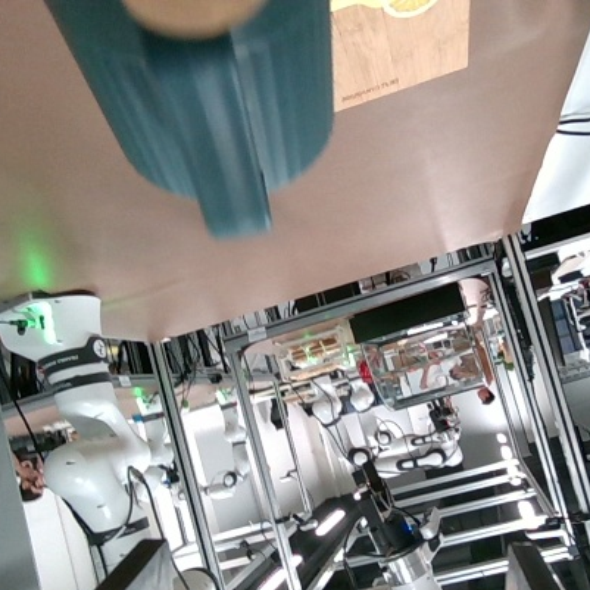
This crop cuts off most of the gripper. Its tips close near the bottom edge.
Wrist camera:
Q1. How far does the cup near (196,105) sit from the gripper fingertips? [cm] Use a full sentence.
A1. The distance separating the cup near (196,105) from the fingertips is 12.9 centimeters.

